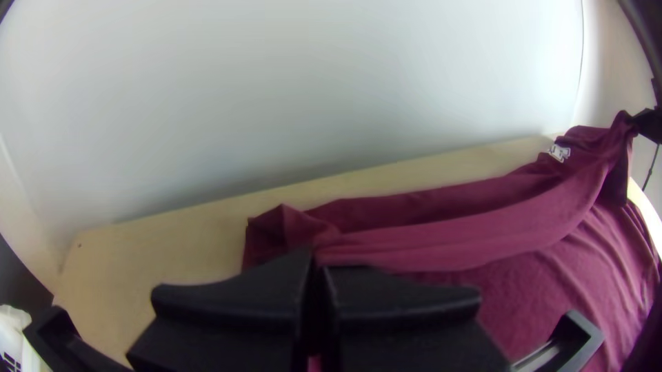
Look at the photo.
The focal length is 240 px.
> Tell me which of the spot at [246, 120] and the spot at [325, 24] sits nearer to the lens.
The spot at [325, 24]
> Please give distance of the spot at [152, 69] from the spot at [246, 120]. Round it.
About 15 cm
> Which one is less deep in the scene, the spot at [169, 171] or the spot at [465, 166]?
The spot at [465, 166]
